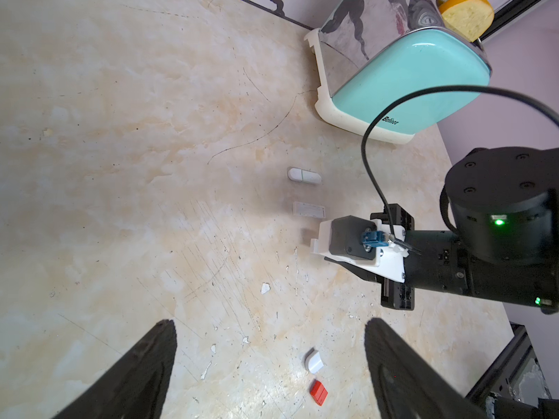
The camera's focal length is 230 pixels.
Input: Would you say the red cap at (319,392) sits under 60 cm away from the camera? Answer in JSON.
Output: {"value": true}
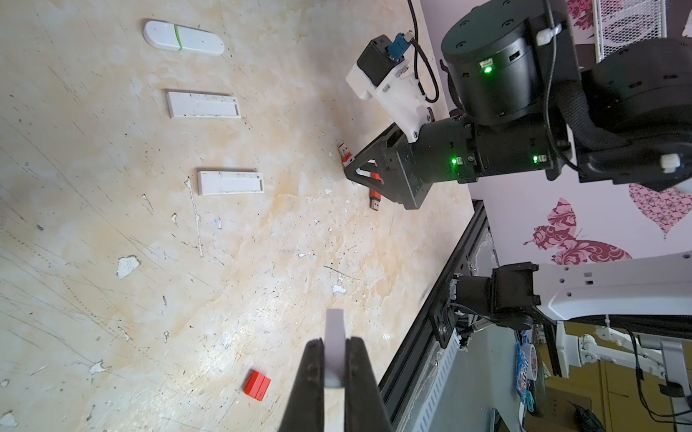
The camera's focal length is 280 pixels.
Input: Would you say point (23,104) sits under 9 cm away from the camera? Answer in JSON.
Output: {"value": false}
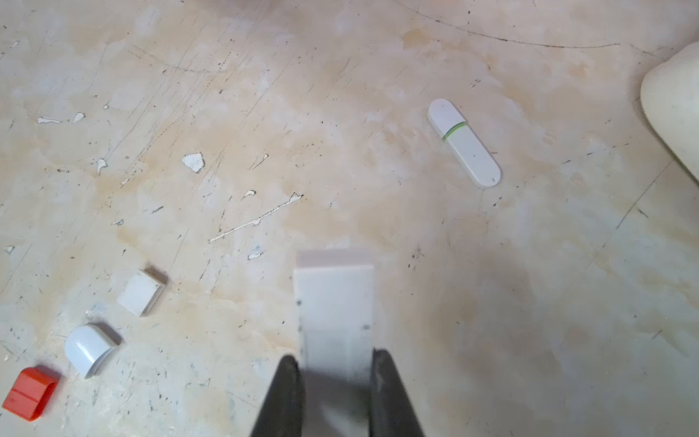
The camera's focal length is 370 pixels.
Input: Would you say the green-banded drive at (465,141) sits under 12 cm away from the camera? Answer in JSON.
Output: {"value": false}
